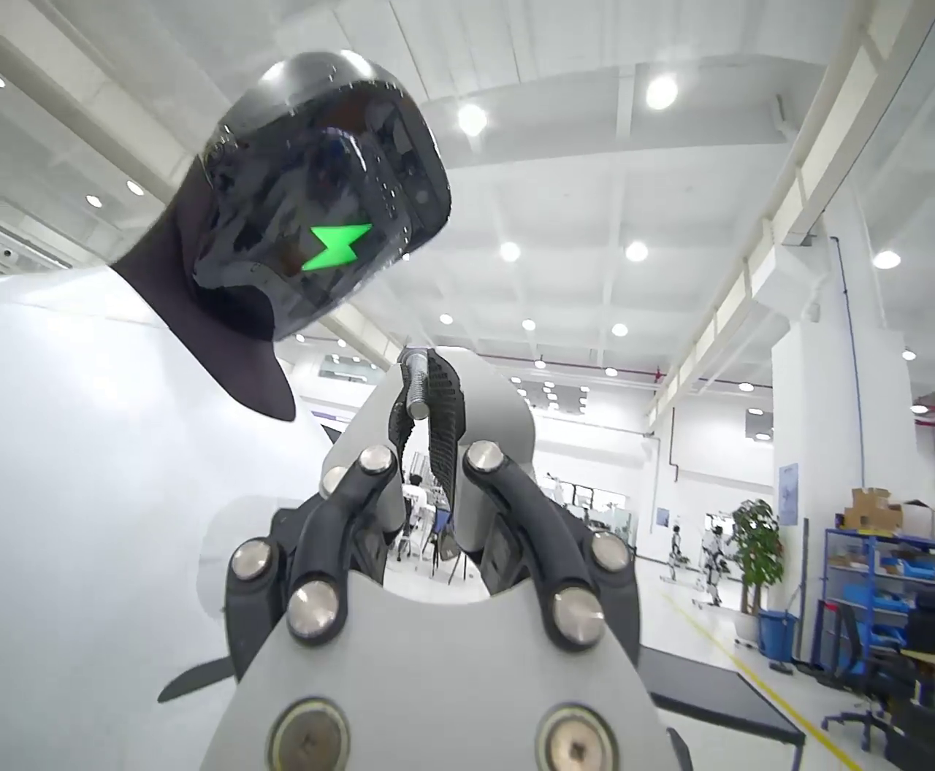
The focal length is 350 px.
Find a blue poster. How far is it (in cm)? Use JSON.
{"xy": [787, 491], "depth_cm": 433.6}
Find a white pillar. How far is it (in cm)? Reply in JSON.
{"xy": [819, 432], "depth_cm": 407.6}
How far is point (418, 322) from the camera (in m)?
8.54
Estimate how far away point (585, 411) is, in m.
8.62
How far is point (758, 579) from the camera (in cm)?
413.8
